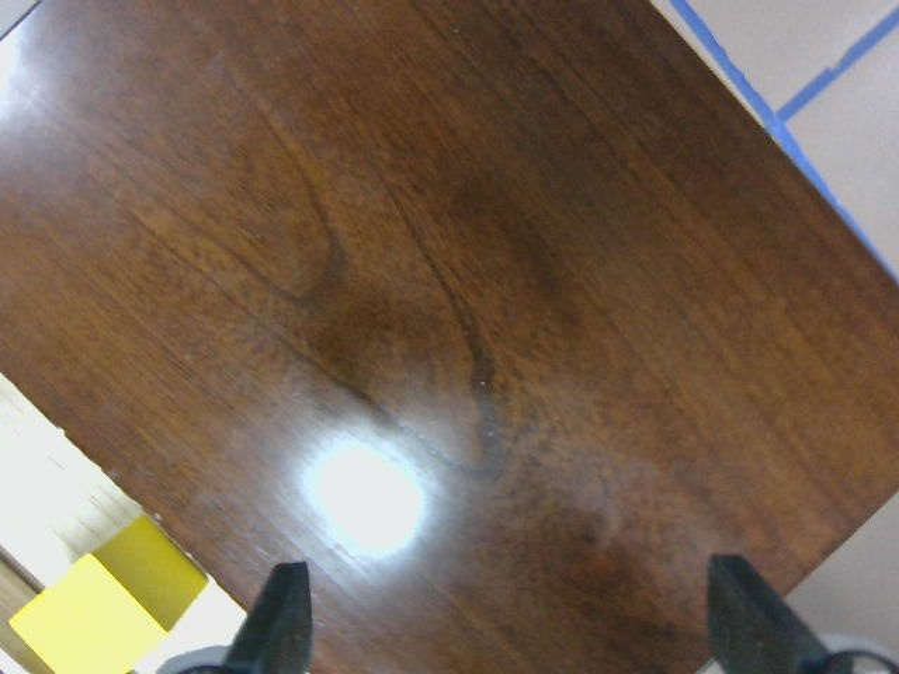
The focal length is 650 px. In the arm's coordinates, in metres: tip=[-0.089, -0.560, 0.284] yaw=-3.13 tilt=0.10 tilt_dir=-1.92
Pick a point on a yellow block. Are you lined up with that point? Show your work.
Yellow block: at (86, 625)
Where the gripper would land: (480, 491)
Gap right in the image: about -0.166 m
Gap up in the image: about -0.063 m
Image right, in the arm's axes = (cos(yaw), sin(yaw)) = (cos(-3.13), sin(-3.13)) = (-1.000, -0.012)
Image up, in the arm's axes = (-sin(yaw), cos(yaw)) = (0.012, -1.000)
Move = gap right * image right + gap up * image up = -0.166 * (-1.000, -0.012) + (-0.063) * (0.012, -1.000) = (0.165, 0.065) m
Goal = tip + move = (-0.089, -0.560) + (0.165, 0.065) = (0.076, -0.495) m
Length of the move = sqrt(0.165^2 + 0.065^2) = 0.177 m
Lined up (within 0.02 m)? 0.177 >= 0.02, so no
